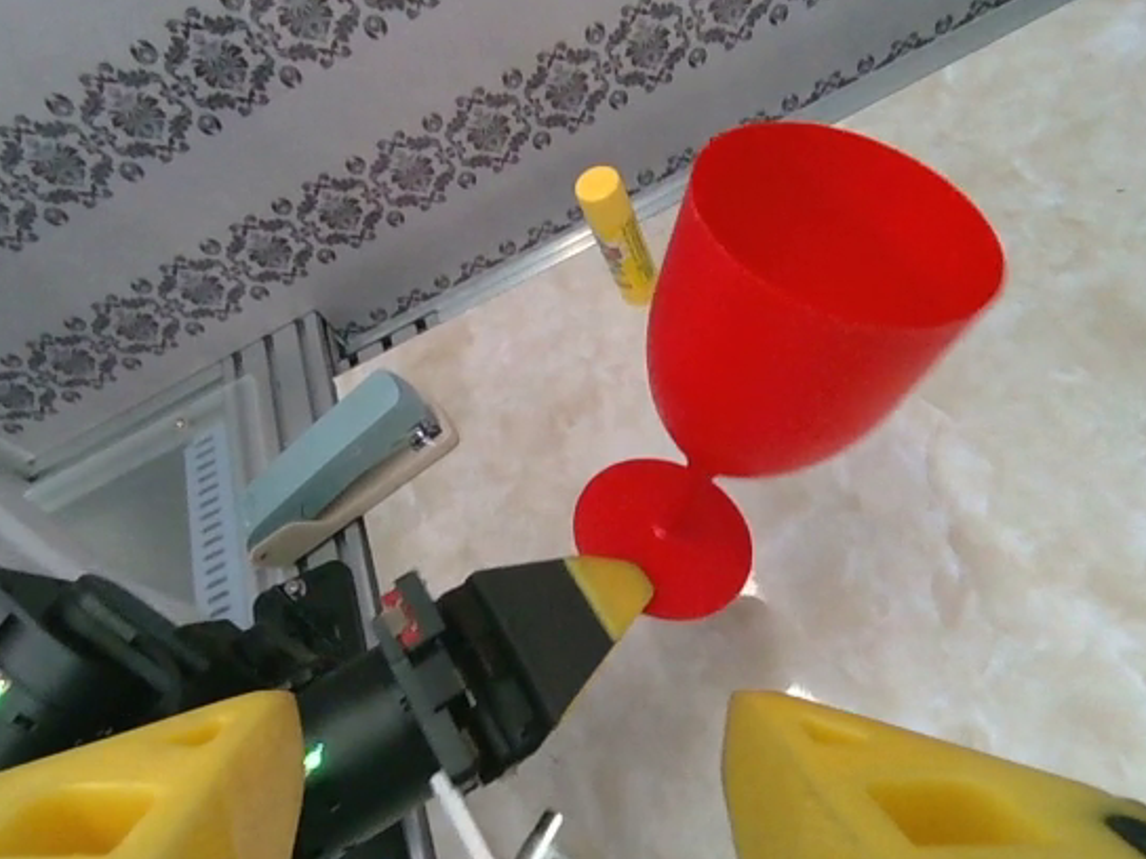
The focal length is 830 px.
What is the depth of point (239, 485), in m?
0.599
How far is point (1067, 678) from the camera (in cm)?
36.2
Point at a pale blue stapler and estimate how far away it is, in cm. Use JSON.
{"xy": [384, 432], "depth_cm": 50.6}
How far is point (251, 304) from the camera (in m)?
0.633
